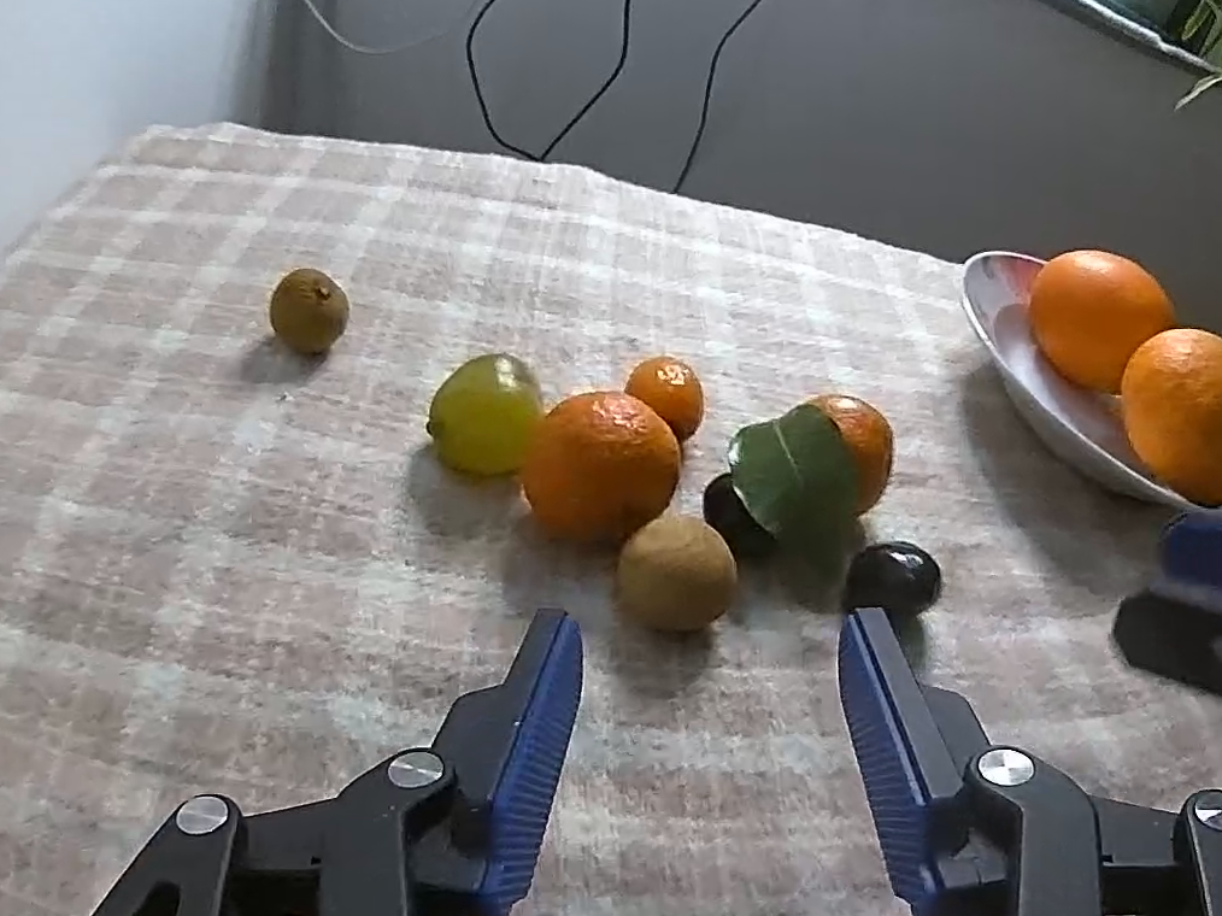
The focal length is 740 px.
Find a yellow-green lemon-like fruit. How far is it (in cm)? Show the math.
Pixel: (483, 411)
Opposite edges: (461, 473), (507, 354)
Size in the image = √((507 − 461)² + (473 − 354)²) = 128 px
Real size ≈ 3.5 cm
Depth = focal length × real size ÷ size in the image = 740 × 3.5 ÷ 128 = 20.2 cm
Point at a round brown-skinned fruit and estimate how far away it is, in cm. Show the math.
Pixel: (676, 574)
Opposite edges: (632, 620), (718, 534)
Size in the image = √((718 − 632)² + (620 − 534)²) = 122 px
Real size ≈ 2.9 cm
Depth = focal length × real size ÷ size in the image = 740 × 2.9 ÷ 122 = 17.6 cm
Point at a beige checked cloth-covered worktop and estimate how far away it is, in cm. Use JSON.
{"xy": [122, 551], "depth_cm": 13.9}
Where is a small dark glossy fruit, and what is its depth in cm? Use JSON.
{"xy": [894, 577], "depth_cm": 19.1}
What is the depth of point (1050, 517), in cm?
25.9
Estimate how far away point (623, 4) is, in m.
0.514
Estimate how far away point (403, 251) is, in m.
0.262
